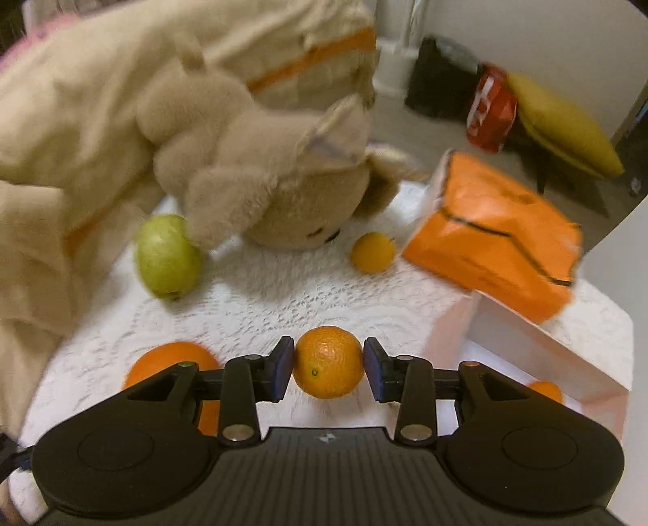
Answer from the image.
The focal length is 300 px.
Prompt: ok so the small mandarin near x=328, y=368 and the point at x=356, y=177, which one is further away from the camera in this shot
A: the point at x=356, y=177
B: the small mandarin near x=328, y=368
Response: A

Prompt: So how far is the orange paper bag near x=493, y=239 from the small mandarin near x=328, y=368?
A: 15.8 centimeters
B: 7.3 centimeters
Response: A

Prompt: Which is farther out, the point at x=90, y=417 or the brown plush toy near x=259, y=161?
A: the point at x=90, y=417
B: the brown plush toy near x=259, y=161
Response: B

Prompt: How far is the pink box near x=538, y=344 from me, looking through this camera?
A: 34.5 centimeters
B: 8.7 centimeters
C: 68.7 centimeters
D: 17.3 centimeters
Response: D

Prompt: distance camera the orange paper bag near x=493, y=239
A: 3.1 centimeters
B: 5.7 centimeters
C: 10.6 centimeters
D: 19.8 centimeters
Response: D

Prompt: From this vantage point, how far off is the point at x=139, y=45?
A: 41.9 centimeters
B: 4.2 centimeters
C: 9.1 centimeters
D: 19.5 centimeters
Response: D

